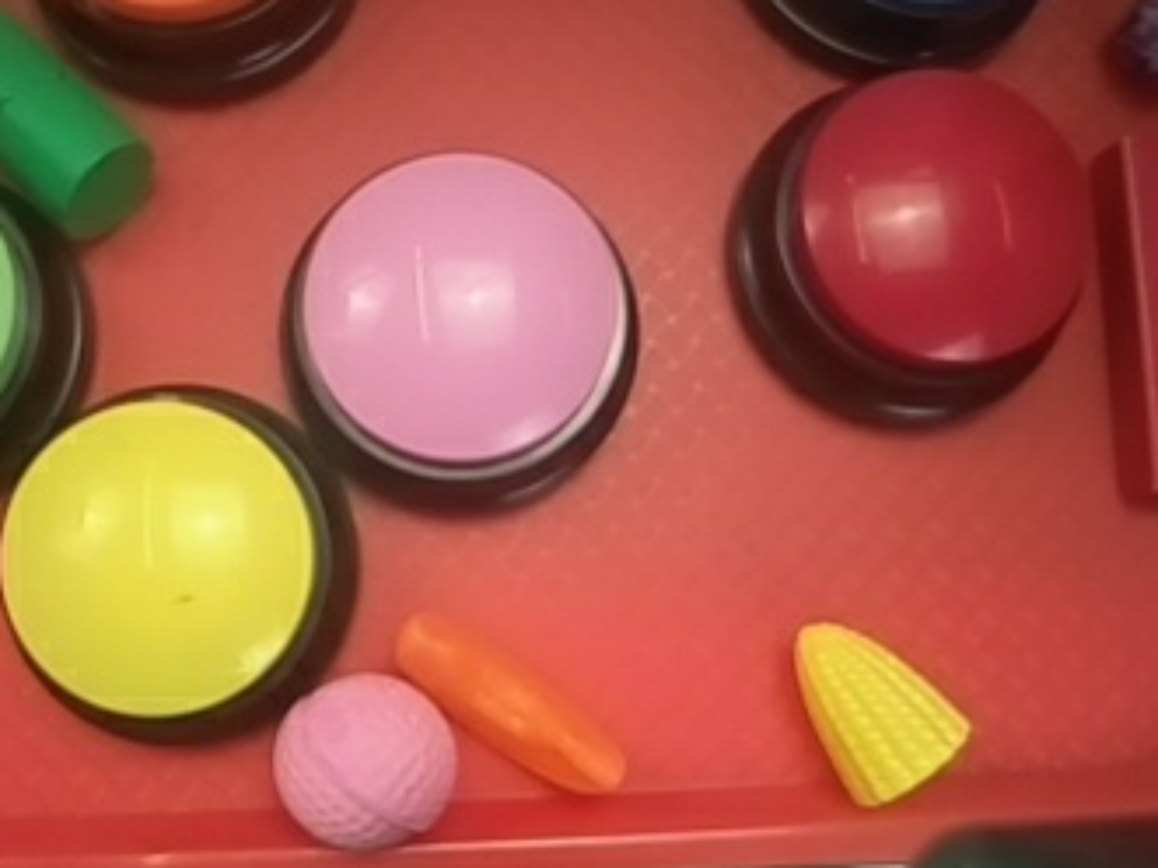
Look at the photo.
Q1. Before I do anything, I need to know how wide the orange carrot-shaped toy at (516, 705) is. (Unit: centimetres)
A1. About 2.0 centimetres

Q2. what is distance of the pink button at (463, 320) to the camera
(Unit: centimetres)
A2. About 25.6 centimetres

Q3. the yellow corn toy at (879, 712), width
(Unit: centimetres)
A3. About 2.8 centimetres

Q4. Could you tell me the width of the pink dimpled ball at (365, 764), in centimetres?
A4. About 4.0 centimetres

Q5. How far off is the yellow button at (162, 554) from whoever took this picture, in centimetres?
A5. About 24.7 centimetres

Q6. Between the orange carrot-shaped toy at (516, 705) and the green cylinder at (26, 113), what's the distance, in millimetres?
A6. About 176 millimetres

